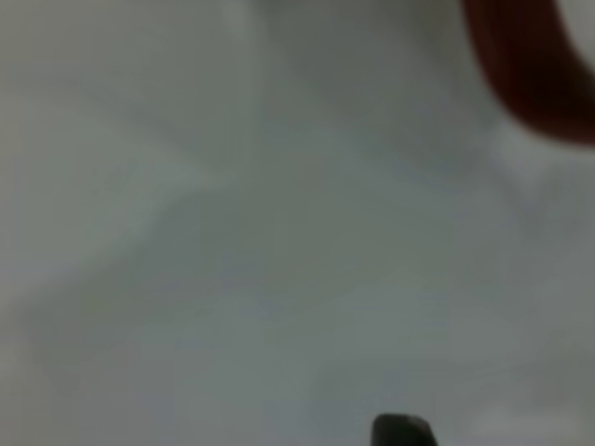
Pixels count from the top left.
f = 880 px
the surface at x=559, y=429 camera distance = 21.4 centimetres
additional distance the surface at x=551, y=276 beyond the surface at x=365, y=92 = 2.6 centimetres
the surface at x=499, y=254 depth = 19.3 centimetres
